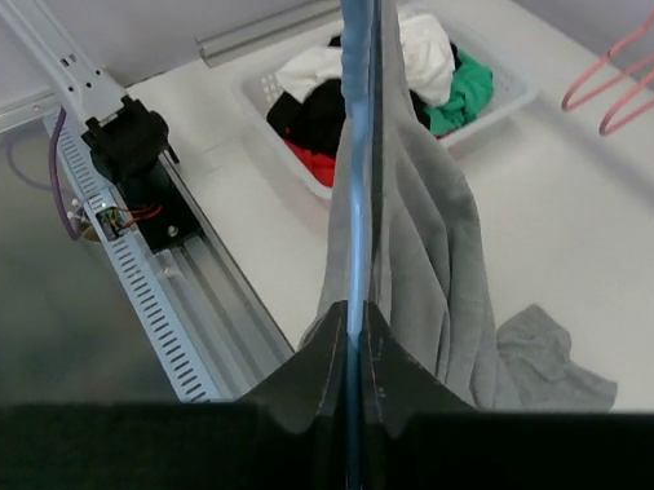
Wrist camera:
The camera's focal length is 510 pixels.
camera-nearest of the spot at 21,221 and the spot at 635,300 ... The spot at 635,300
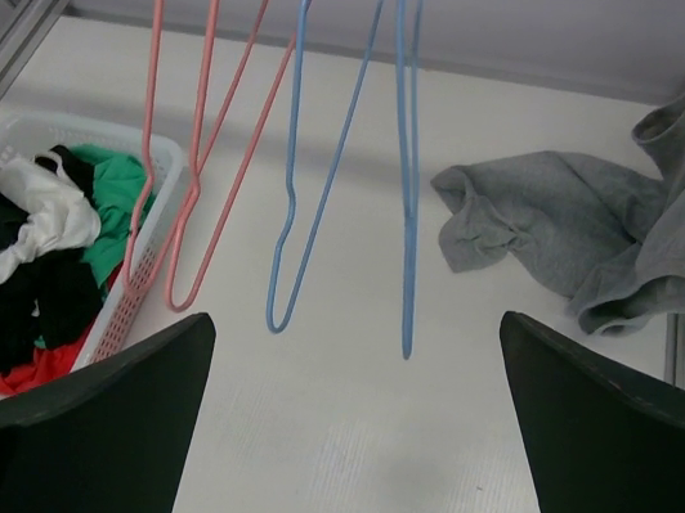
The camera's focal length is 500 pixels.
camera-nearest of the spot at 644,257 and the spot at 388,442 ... The spot at 644,257
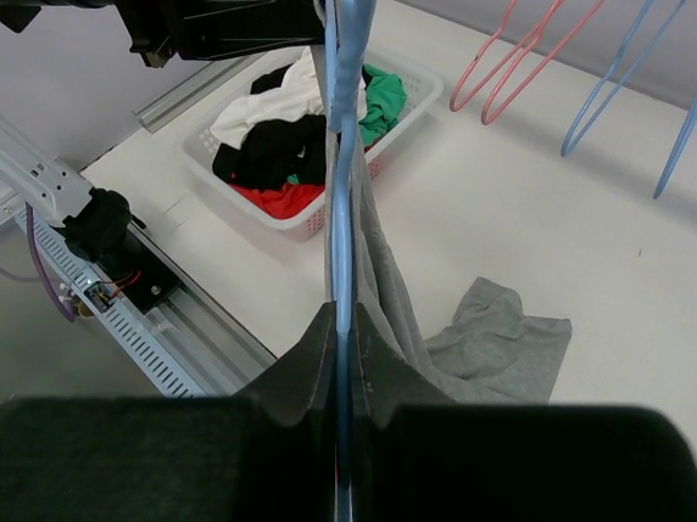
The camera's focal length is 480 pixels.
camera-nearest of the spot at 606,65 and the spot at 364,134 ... The spot at 364,134
